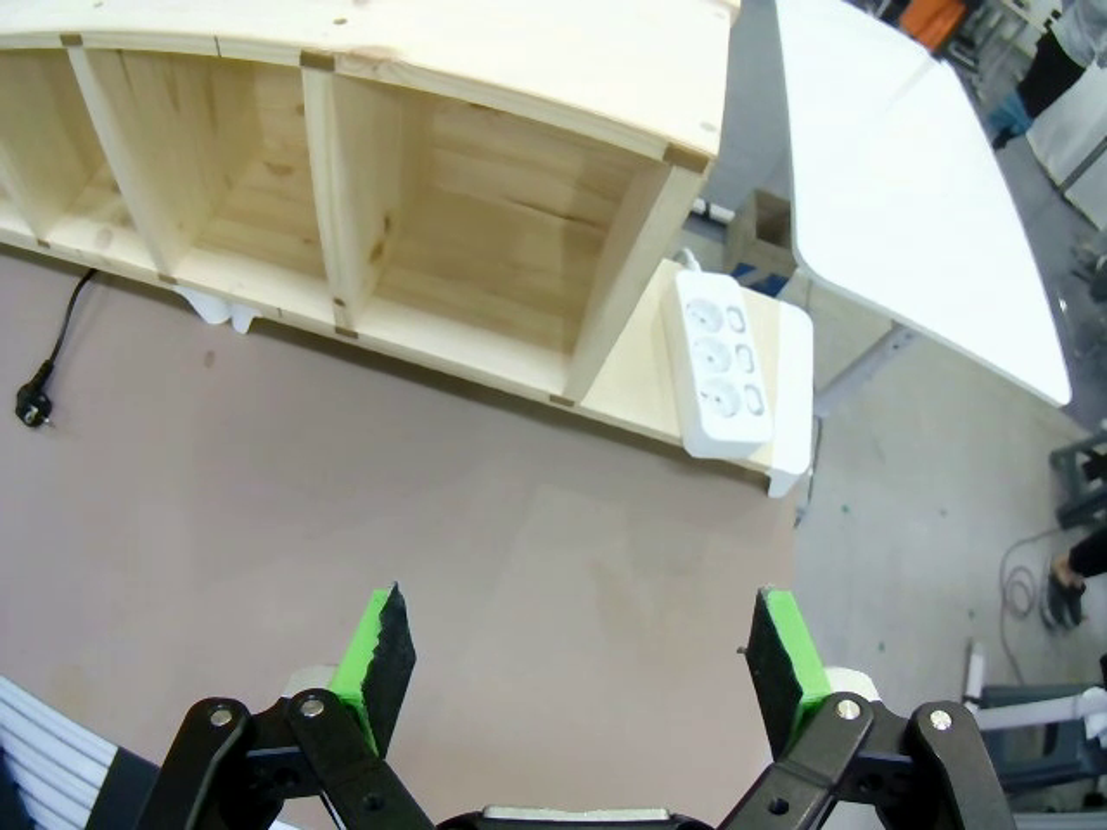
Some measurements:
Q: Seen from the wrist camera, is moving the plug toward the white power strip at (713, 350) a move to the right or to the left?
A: right
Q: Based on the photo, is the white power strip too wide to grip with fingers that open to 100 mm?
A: no
